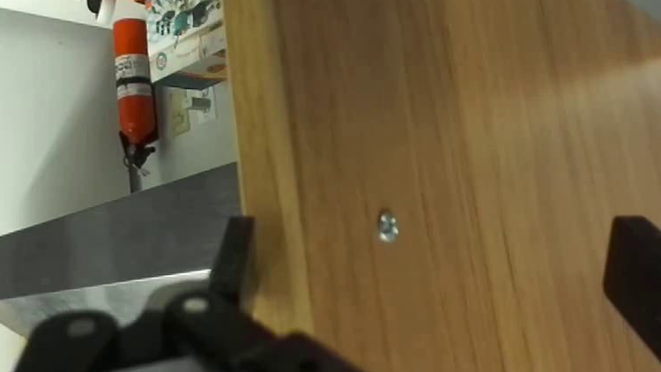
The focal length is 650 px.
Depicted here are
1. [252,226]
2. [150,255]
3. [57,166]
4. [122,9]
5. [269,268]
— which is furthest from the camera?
[57,166]

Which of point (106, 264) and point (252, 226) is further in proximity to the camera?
point (106, 264)

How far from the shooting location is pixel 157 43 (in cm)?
116.4

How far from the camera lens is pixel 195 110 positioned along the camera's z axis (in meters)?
1.318

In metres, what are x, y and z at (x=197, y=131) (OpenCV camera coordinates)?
(-0.276, -0.113, 1.329)

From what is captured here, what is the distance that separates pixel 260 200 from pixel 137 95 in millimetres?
1220

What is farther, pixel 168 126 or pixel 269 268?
pixel 168 126

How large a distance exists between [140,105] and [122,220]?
0.761 m

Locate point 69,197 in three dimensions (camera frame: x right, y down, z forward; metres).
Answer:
(-0.593, 0.025, 1.445)

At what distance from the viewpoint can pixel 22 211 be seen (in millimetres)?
1378

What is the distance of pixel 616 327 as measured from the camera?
31.5 cm

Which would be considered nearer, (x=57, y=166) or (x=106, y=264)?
(x=106, y=264)

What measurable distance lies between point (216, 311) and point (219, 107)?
119.2 centimetres

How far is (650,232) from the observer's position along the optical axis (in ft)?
0.467

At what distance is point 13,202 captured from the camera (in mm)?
1368

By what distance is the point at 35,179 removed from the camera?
139.7 cm

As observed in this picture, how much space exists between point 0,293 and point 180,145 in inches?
22.81

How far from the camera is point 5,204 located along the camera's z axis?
4.455 feet

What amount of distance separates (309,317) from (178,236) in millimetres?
405

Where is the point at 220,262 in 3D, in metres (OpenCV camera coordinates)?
(-0.023, 0.016, 0.133)

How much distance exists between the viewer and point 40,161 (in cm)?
140.5

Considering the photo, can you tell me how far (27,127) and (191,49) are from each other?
20.60 inches

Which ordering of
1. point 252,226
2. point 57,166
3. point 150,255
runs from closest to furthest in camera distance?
1. point 252,226
2. point 150,255
3. point 57,166
